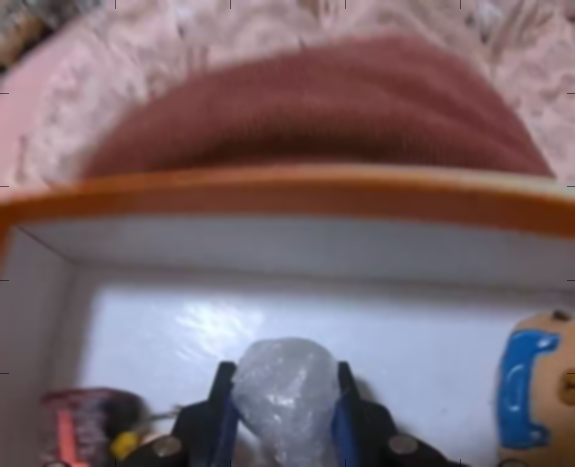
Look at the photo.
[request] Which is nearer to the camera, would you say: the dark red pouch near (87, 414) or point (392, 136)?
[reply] The dark red pouch near (87, 414) is in front.
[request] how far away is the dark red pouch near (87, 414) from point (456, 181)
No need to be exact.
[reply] About 136 mm, straight-line.
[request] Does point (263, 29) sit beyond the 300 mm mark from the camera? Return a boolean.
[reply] true
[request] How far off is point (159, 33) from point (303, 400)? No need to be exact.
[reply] Looks like 573 mm.
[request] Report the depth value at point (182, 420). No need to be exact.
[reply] 83 mm, roughly.
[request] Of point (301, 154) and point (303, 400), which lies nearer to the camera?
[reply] Going with point (303, 400).
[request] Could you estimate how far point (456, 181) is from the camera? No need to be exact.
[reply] Roughly 87 mm from the viewpoint.
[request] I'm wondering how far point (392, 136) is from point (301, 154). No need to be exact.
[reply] Close to 48 mm.
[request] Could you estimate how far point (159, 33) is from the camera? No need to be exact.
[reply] Depth: 498 mm.
